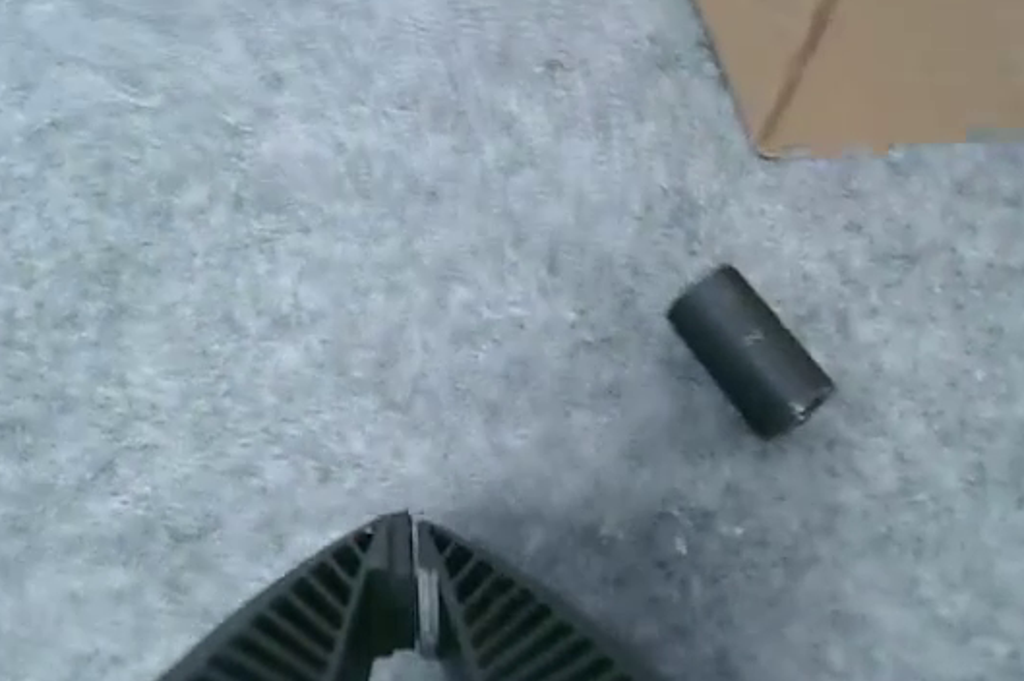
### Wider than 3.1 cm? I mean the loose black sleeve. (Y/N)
N

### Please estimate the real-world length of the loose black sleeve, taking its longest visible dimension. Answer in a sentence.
It's 3.6 cm long.

